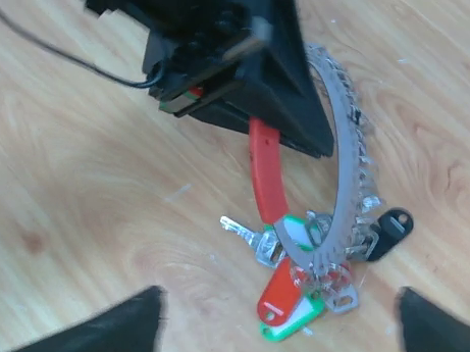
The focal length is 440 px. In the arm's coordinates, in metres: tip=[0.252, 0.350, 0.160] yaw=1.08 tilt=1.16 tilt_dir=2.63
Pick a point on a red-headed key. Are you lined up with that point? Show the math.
Red-headed key: at (280, 296)
Where the gripper would land, going straight down: (280, 333)
Offset right in the image ≈ -0.001 m
Offset up in the image ≈ 0.020 m
Image right, in the arm's axes = (cos(yaw), sin(yaw)) = (cos(1.08), sin(1.08)) = (0.471, 0.882)
Image up, in the arm's axes = (-sin(yaw), cos(yaw)) = (-0.882, 0.471)
Move = offset right × image right + offset up × image up = -0.001 × (0.471, 0.882) + 0.020 × (-0.882, 0.471) = (-0.018, 0.009) m
New position = tip + move = (0.252, 0.350) + (-0.018, 0.009) = (0.234, 0.359) m
Distance to move = √((-0.018)² + 0.009²) = 0.02012 m
Lined up (within 0.02 m)? 0.02012 ≥ 0.02, so no
